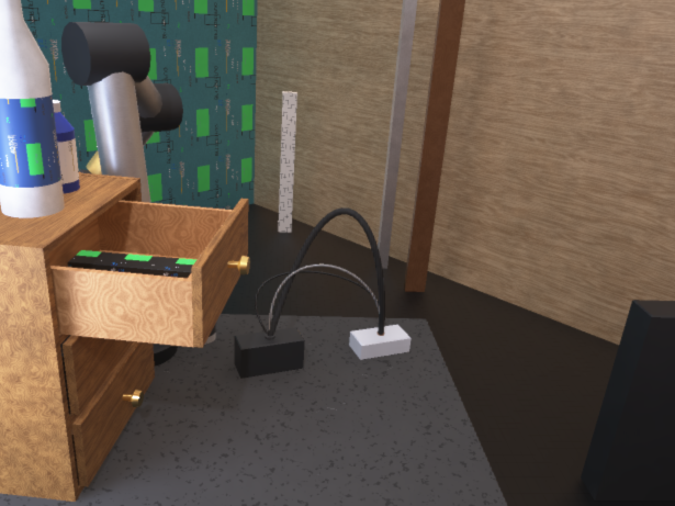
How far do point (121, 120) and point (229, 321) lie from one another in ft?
1.647

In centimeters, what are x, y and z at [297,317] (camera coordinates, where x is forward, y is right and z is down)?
(135.1, -9.0, 14.6)

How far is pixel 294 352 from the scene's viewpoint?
1143 mm

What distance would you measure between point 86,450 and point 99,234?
1.119 ft

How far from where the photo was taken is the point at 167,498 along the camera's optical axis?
33.19 inches

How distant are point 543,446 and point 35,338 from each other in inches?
79.94

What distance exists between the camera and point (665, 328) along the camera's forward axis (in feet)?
5.856

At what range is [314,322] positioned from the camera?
133.8 centimetres

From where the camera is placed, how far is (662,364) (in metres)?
1.836

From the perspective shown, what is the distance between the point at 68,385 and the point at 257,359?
1.308 feet

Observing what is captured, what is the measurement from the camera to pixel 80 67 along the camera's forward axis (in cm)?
96.6

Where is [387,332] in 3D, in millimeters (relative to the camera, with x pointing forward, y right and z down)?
(1249, 104, 165)

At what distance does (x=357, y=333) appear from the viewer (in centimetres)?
123.5

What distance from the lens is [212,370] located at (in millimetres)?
1139

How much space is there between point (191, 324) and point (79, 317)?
140 mm

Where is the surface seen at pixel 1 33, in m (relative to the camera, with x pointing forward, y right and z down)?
(0.693, -0.391, -0.255)

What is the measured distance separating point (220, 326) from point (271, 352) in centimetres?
21.4

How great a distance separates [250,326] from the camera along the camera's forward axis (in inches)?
51.20
